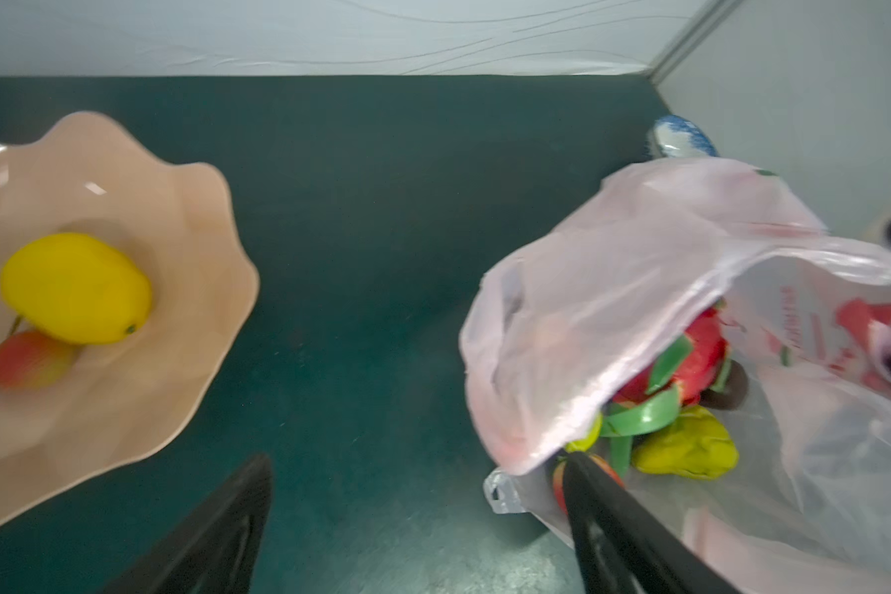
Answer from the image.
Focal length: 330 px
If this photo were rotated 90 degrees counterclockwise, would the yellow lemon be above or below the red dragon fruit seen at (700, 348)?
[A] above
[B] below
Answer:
B
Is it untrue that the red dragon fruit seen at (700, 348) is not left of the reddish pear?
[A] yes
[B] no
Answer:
B
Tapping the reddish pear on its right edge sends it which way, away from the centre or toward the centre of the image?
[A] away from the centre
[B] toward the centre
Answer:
A
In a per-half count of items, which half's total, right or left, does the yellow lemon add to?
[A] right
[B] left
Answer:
B
